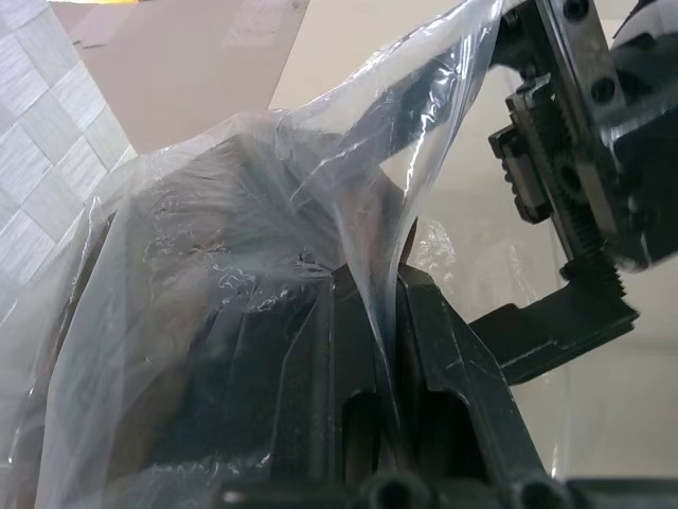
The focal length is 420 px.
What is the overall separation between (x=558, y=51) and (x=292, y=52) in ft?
1.098

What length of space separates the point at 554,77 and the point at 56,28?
0.254 meters

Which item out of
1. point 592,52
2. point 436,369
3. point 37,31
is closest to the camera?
point 436,369

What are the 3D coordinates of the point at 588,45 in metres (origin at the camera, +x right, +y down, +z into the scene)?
(0.055, -0.046, 0.090)

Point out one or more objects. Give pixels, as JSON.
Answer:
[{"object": "slippery clear plastic bag", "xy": [212, 212]}]

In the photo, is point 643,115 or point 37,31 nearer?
point 643,115

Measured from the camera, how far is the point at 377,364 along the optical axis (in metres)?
0.064

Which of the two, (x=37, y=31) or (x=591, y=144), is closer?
(x=591, y=144)

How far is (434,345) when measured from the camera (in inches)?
2.57

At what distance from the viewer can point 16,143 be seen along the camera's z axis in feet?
0.678

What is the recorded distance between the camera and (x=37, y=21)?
0.696ft

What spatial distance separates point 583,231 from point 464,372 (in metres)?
0.077

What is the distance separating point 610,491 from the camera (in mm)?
52

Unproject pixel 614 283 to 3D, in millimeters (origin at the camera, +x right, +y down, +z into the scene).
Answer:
(76, 8, 115)

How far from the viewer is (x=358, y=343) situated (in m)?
0.065

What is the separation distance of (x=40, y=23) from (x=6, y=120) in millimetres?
57

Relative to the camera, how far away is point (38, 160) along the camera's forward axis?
219mm

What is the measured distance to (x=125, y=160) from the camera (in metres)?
0.285
